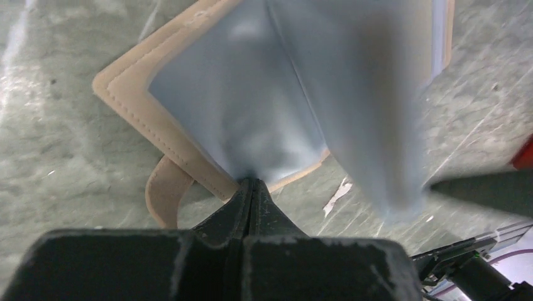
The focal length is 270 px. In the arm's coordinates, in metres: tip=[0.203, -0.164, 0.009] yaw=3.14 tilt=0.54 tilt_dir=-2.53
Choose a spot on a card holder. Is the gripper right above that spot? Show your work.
Card holder: pixel (135, 94)
Going straight down, the gripper lands at: (251, 178)
Error right in the image: about -0.047 m
Error up in the image: about 0.059 m
Image right, in the arm's axes = (cos(yaw), sin(yaw)) = (cos(3.14), sin(3.14)) = (-1.000, 0.002)
Image up, in the arm's axes = (-sin(yaw), cos(yaw)) = (-0.002, -1.000)
Move = error right * image right + error up * image up = -0.047 * (-1.000, 0.002) + 0.059 * (-0.002, -1.000) = (0.047, -0.059) m
New position = tip + move = (0.203, -0.164) + (0.047, -0.059) = (0.250, -0.223) m
Distance to move = sqrt(0.047^2 + (-0.059)^2) = 0.075 m
Lined up (within 0.02 m)? 0.075 >= 0.02, so no
